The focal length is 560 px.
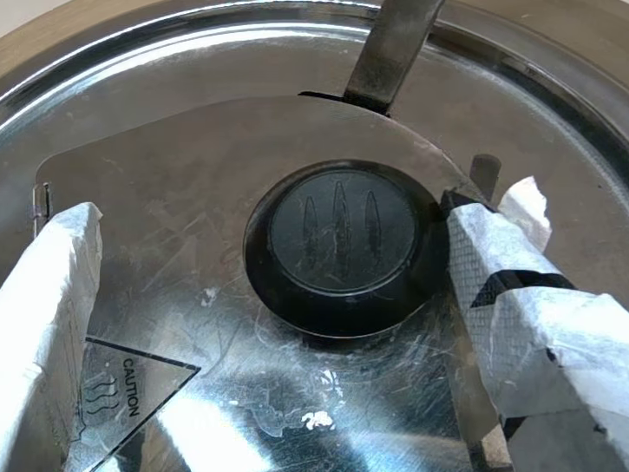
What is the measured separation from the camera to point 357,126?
6.10 inches

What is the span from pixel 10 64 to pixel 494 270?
17.1cm

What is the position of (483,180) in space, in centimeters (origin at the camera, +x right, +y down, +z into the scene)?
(4.4, -1.5, 15.6)

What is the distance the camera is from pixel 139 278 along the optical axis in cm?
13.3

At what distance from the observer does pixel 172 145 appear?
0.15 metres

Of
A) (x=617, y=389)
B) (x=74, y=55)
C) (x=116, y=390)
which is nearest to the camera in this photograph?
(x=617, y=389)

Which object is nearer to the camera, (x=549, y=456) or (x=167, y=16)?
(x=549, y=456)

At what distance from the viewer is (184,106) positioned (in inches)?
6.38

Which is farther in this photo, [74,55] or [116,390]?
[74,55]

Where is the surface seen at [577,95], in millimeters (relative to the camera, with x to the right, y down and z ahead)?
(69, -37, 161)

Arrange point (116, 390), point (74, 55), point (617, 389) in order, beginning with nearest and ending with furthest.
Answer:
point (617, 389)
point (116, 390)
point (74, 55)

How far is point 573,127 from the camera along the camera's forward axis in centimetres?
16.2

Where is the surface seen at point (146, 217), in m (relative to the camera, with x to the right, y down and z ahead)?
(-0.044, -0.005, 0.140)

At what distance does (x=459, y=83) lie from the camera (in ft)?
0.57

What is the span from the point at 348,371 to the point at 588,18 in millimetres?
130

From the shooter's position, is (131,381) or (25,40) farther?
(25,40)

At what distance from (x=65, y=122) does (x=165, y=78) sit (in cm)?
3.6

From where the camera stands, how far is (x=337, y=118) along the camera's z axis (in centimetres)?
15.6

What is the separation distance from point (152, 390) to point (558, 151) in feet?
0.40

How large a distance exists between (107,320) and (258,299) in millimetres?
37

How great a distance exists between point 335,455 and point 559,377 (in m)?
0.05

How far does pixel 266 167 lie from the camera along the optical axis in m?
0.15

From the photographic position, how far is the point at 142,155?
5.84 inches
